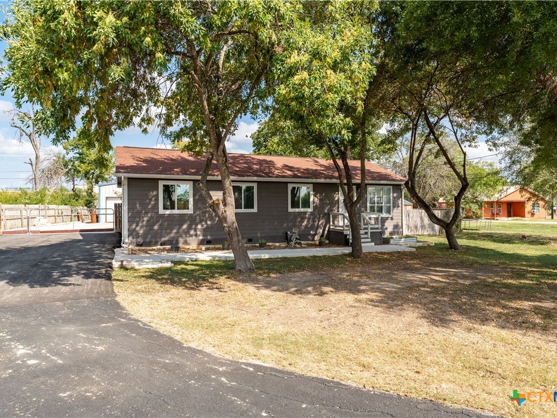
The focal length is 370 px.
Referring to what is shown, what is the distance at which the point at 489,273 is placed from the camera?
9.95 metres

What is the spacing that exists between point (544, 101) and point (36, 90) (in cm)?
1085

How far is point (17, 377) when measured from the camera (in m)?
3.66

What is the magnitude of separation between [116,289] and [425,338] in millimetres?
6003

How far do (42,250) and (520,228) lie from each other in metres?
30.4

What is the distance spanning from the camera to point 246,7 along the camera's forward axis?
268 inches

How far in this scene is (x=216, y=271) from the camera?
32.5 feet

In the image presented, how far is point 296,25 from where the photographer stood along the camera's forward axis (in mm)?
7593

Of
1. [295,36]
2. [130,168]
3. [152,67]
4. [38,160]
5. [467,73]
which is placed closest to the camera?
[295,36]

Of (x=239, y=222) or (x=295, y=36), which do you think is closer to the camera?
(x=295, y=36)

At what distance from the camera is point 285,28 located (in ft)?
25.3

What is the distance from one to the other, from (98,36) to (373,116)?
33.4 feet

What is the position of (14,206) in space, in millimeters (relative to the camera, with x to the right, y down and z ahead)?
(-17400, -171, 24183)

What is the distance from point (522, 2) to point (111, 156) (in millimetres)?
35036

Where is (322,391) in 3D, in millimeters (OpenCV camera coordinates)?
(417, 1731, 3477)

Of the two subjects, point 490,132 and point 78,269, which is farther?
point 490,132

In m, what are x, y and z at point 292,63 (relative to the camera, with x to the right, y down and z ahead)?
(0.28, -2.83, 7.13)

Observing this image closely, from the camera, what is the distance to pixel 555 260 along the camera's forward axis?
12.4 metres

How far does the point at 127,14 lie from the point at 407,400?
722 centimetres

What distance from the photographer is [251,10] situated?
6728 mm

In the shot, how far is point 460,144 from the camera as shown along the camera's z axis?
49.0 feet

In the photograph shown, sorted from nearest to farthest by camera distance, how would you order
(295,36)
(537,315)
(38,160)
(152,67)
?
(537,315) < (295,36) < (152,67) < (38,160)

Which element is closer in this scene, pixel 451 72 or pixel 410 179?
pixel 451 72
